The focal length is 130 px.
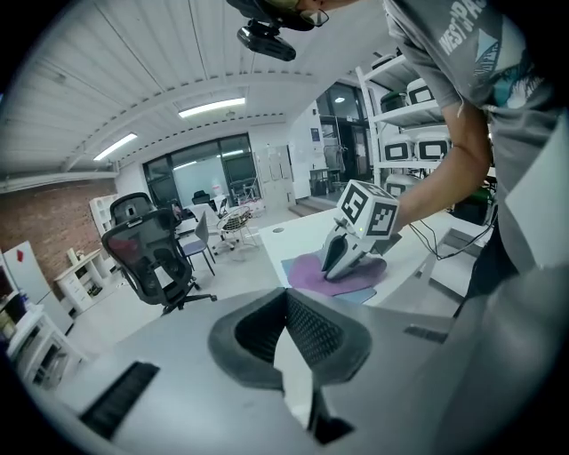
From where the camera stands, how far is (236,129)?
10.914 feet

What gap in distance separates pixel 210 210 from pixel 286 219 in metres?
1.862

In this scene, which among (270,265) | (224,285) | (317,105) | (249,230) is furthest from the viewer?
(317,105)

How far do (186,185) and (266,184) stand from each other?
2546 mm

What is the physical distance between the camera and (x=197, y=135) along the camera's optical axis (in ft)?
10.045

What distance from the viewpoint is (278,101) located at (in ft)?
8.669

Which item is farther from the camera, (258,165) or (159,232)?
(258,165)

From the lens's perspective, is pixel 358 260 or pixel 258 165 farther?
pixel 258 165

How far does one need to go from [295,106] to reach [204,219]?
367.9 centimetres

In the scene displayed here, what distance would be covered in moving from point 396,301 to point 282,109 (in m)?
4.537

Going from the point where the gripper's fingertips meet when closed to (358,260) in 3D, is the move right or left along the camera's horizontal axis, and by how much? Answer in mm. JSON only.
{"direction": "right", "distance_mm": 131}

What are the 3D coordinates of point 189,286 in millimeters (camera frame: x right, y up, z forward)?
(-1084, -706, 1279)

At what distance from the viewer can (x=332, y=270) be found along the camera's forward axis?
254 mm

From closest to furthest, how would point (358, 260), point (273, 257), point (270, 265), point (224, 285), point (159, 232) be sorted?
1. point (358, 260)
2. point (273, 257)
3. point (159, 232)
4. point (224, 285)
5. point (270, 265)

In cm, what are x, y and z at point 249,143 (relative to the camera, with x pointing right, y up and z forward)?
(-107.6, 253.4, 371.1)

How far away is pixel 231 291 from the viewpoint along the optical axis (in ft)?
4.377

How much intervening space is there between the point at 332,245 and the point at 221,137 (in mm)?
4603

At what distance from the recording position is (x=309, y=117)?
375.5cm

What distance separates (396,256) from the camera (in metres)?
0.315

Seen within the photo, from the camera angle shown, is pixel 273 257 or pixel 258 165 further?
pixel 258 165

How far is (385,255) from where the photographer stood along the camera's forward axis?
13.07 inches

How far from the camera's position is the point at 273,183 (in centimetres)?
369.2

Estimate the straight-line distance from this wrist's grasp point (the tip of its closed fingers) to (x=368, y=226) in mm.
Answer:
141

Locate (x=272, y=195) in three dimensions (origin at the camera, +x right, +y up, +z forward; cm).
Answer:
(-33.8, 87.3, 379.9)

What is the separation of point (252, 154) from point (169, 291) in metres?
3.894

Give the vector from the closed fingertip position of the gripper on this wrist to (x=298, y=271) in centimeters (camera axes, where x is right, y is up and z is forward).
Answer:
(2.4, -5.3, 18.8)

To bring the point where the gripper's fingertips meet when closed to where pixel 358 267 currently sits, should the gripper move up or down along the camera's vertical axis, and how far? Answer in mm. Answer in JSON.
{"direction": "down", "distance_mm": 46}
